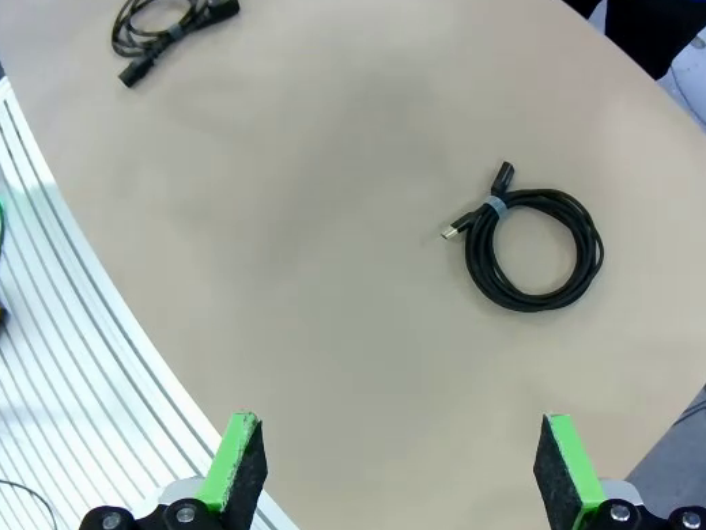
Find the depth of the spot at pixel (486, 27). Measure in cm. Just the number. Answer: 49.9
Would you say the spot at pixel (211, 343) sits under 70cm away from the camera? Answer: Yes.
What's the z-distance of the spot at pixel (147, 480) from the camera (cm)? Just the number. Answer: 56.1
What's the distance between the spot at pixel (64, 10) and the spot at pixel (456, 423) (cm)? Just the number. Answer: 76.8
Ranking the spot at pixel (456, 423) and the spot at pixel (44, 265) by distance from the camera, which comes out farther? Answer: spot at pixel (44, 265)
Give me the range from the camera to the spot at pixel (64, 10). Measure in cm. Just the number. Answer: 58.3
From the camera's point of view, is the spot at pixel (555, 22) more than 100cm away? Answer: No.
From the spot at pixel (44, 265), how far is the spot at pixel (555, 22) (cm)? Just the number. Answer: 77.2
